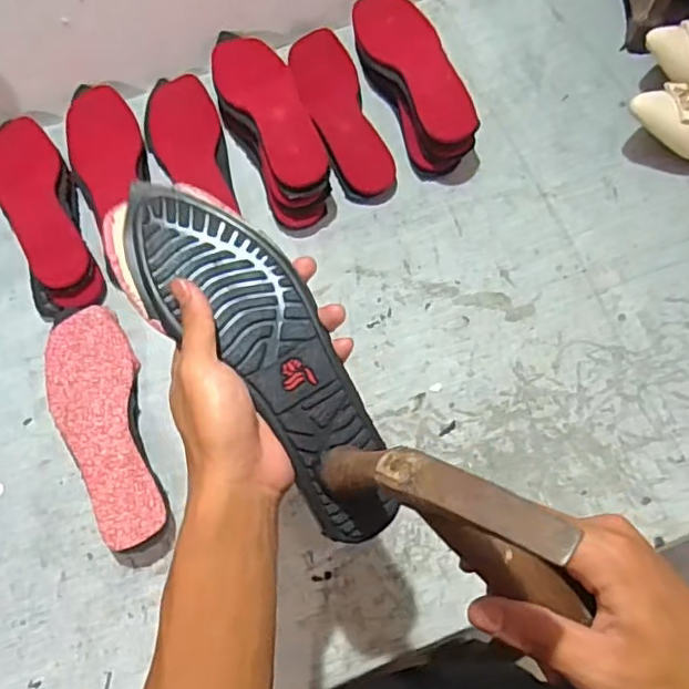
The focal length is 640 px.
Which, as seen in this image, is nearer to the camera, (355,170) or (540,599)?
(540,599)

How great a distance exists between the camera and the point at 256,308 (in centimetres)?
37.1

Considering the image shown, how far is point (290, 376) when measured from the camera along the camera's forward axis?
1.200ft

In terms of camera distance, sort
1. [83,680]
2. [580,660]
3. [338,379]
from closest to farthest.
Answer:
[580,660], [338,379], [83,680]

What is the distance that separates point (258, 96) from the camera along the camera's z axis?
0.685 metres

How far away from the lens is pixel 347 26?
767 mm

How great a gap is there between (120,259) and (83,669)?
378 mm

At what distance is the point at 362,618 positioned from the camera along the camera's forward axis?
540mm

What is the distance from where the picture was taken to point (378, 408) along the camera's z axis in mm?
611

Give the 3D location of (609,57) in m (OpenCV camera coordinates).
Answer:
(0.310, -0.336, 0.746)

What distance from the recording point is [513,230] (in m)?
0.681

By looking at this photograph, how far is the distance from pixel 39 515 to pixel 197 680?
0.353 metres

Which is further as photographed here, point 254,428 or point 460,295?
point 460,295

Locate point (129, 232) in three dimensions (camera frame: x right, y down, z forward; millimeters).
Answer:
(-128, -67, 379)

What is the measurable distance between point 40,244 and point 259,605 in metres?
0.488

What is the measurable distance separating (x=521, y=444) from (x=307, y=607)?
242 millimetres

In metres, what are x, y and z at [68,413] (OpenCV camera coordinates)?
(-0.263, 0.066, 0.606)

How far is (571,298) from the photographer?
25.40 inches

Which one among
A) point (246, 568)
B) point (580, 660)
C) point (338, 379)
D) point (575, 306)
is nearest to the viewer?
point (580, 660)

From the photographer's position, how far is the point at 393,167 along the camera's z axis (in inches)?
27.20

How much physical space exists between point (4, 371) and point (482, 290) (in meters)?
0.495

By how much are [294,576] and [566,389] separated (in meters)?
0.309

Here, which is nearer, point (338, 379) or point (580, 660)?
point (580, 660)
